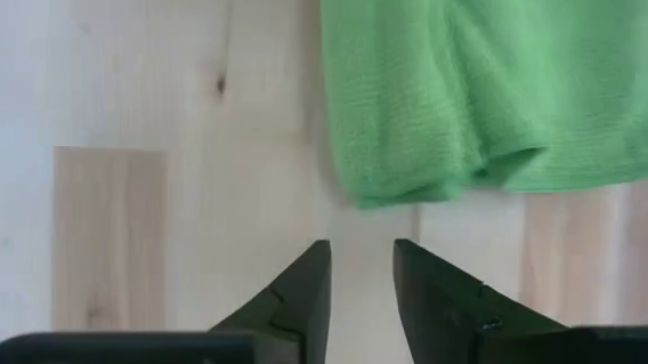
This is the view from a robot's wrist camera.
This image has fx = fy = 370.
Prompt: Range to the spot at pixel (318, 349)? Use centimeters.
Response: 7.3 centimeters.

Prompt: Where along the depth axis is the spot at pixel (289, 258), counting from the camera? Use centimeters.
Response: 14.0 centimeters.

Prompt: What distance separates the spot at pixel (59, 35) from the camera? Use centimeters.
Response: 13.0 centimeters.

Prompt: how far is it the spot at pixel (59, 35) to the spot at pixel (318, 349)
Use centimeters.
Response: 13.7 centimeters.

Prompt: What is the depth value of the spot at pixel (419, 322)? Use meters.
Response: 0.083 meters.

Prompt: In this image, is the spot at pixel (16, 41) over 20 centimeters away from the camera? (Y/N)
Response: N.

